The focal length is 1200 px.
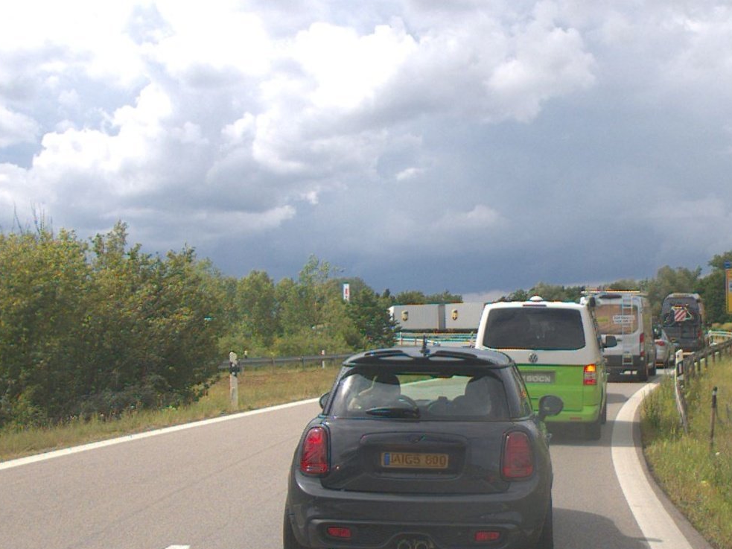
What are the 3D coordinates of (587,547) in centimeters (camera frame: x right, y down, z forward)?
(162, 189, 862)

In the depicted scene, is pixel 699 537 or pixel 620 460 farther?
pixel 620 460

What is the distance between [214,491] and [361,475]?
473 cm

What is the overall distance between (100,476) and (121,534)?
12.7ft

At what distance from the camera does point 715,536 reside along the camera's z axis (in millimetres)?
9059

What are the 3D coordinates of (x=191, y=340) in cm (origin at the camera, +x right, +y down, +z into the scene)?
(-456, 166, 3164)

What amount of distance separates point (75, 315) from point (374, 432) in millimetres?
23953

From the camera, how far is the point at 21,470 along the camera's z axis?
1348 centimetres

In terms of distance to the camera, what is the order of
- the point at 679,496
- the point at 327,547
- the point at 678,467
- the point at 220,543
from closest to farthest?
the point at 327,547, the point at 220,543, the point at 679,496, the point at 678,467

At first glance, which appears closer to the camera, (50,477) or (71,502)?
(71,502)

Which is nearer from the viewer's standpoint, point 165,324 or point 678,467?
point 678,467

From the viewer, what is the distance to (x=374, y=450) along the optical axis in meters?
7.23

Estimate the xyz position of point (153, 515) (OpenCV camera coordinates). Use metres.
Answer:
(-1.78, 1.92, 10.09)

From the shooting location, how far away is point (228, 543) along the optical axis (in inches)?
345

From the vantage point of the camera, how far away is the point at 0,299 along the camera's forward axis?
91.4 feet

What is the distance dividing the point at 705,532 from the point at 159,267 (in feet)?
85.7

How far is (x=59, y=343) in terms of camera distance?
27021 mm

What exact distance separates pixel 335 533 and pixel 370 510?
0.89ft

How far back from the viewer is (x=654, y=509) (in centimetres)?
1048

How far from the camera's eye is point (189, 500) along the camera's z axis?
438 inches

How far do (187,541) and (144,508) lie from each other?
1.74 metres

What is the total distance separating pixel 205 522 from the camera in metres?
9.81

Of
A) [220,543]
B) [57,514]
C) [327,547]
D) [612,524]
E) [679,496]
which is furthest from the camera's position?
[679,496]
